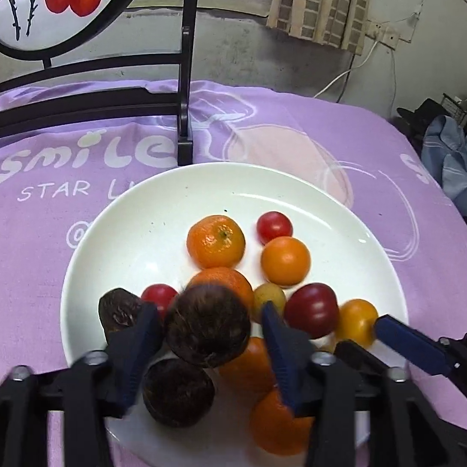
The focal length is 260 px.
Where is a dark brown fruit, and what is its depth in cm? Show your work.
Pixel: (206, 320)
Edges: (177, 296), (237, 356)
Size in the image = √((237 - 177)² + (356 - 296)²) = 85 px
Actual size ≈ 3.7 cm
Depth = focal length · actual size / size in the image = 260 · 3.7 / 85 = 11.3 cm
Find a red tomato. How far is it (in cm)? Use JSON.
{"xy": [272, 225], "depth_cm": 20.7}
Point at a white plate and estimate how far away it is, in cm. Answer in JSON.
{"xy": [134, 246], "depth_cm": 20.2}
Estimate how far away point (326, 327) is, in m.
0.156
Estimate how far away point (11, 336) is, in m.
0.153
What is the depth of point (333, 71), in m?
0.777
